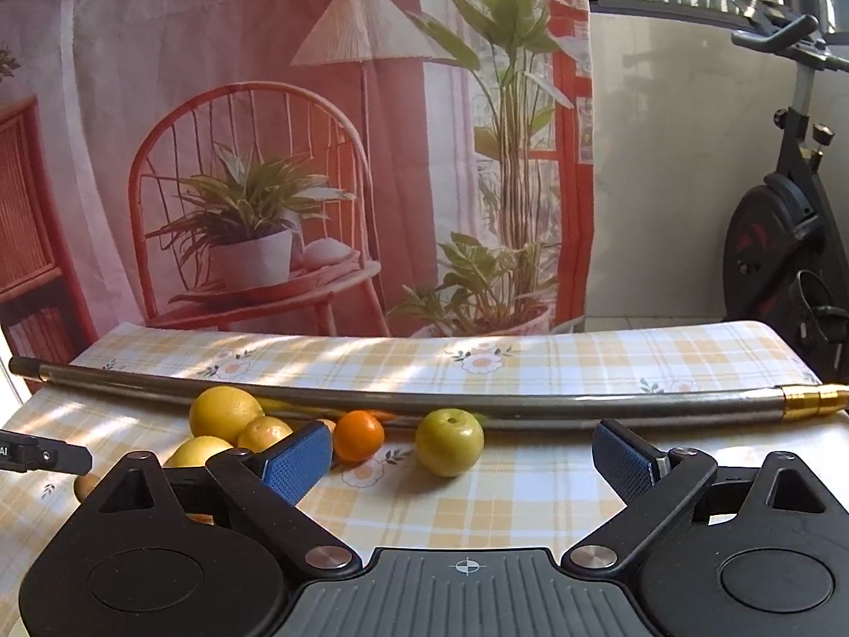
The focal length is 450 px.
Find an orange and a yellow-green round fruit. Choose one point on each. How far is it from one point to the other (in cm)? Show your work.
Orange: at (360, 435), depth ≈ 30.1 cm
Yellow-green round fruit: at (447, 435), depth ≈ 27.9 cm
Difference in the image plane ≈ 6.2 cm
Depth difference = 30.1 − 27.9 = 2.2 cm
Total distance = √(difference in the image plane² + depth difference²) = √(6.2² + 2.2²) = 6.6 cm
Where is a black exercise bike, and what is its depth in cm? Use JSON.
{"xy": [785, 264], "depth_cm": 82.1}
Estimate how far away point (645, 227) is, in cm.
125.1
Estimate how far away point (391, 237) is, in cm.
76.9
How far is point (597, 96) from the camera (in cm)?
111.1
